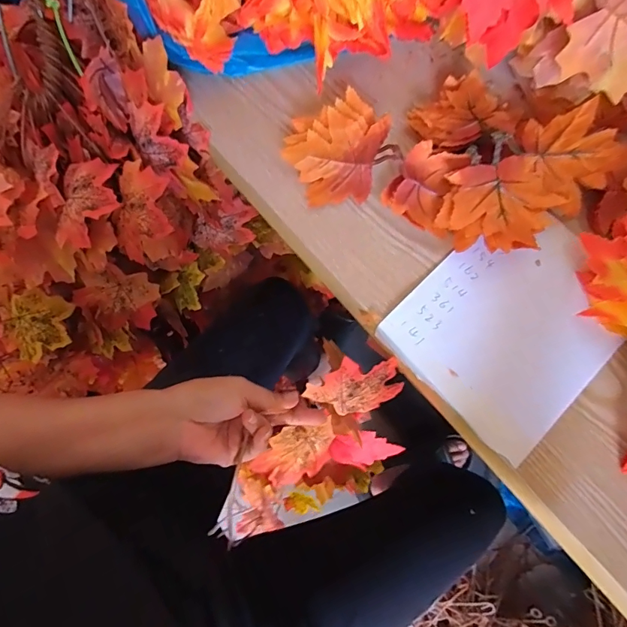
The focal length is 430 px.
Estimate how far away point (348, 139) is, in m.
0.350
